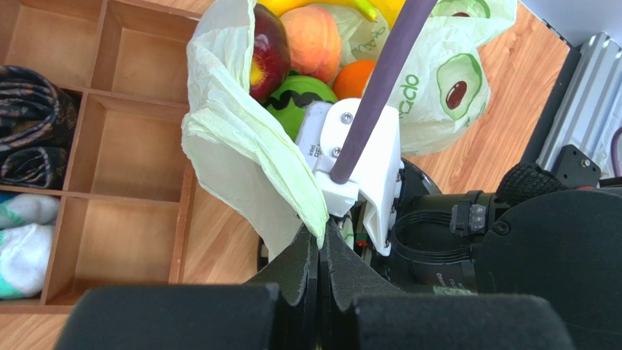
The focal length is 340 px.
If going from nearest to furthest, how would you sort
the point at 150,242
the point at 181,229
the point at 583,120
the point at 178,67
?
1. the point at 181,229
2. the point at 150,242
3. the point at 178,67
4. the point at 583,120

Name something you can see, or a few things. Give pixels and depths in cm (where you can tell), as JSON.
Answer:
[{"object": "dark red apple", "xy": [270, 51], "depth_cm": 25.2}, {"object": "wooden compartment tray", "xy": [87, 191]}, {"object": "striped green ball", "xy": [292, 97], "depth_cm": 27.3}]

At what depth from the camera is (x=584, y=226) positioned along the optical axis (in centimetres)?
13.2

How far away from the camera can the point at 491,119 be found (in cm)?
43.7

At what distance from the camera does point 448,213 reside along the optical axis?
18.4 cm

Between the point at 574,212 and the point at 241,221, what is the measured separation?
0.891 ft

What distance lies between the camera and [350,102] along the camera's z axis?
0.519ft

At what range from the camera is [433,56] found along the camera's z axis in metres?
0.246

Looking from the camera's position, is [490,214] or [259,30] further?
[259,30]

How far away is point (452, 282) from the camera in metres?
0.178

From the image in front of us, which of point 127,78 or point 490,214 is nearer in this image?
point 490,214

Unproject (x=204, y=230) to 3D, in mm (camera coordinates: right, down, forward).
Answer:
(-103, 54, 328)

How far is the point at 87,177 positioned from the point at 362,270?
0.294m

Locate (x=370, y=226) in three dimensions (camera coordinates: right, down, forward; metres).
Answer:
(0.030, 0.026, 0.167)

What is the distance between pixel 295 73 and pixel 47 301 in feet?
0.870

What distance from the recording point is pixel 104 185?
310 mm

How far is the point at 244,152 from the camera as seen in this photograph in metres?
0.128

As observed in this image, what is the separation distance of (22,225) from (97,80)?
0.415ft
